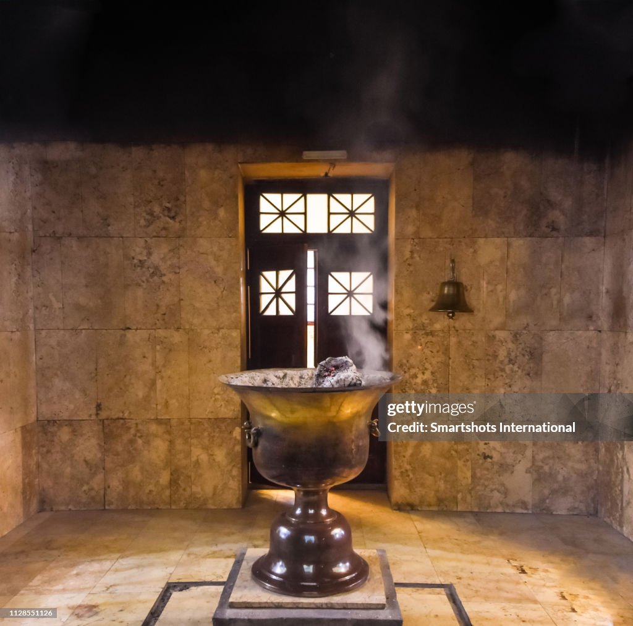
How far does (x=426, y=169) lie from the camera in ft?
17.1

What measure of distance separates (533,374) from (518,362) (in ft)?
0.68

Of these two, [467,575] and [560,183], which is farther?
[560,183]

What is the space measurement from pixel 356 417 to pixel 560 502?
3383 mm

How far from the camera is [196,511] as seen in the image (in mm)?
5266

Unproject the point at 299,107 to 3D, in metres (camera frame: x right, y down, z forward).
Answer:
(-0.17, -2.03, 4.93)

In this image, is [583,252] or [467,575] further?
[583,252]

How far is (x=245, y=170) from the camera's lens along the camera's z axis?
5574 mm

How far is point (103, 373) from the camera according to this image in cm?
530

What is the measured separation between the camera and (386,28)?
4.09m

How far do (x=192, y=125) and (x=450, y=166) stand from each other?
8.87 ft

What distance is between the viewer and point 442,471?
530cm

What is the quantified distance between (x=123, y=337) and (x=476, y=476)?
4.03 m

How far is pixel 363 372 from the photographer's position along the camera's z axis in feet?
12.1

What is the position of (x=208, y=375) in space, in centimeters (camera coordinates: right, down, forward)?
(-116, 67, 532)

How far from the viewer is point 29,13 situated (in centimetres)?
392

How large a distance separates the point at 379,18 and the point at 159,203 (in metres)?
2.77

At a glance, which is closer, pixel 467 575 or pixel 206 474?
pixel 467 575

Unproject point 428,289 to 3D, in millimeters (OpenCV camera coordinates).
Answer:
(1177, -248, 5266)

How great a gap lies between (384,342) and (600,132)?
3.12m

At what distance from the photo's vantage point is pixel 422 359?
5.28 meters
